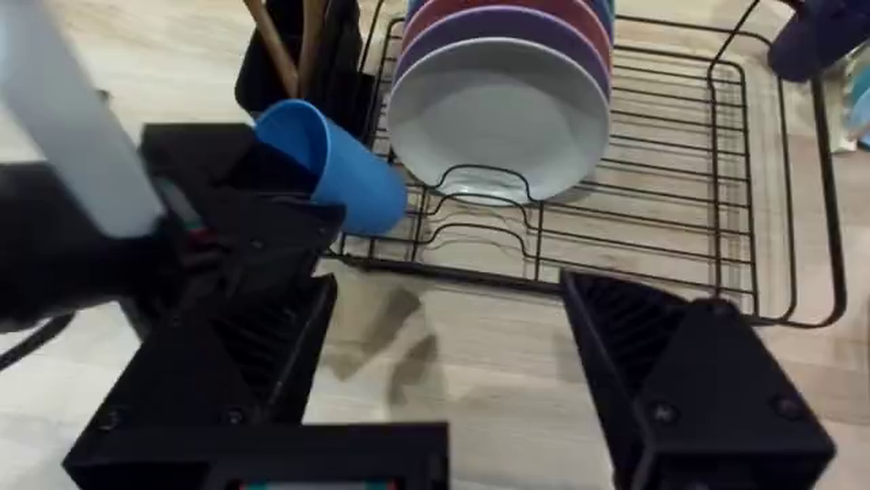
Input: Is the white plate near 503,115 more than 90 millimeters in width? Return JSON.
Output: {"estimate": true}
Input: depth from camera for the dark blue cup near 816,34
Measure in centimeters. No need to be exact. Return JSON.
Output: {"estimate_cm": 46}
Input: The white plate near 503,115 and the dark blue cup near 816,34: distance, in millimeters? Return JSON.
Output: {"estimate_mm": 314}
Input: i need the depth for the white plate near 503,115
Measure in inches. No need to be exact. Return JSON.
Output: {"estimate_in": 15}
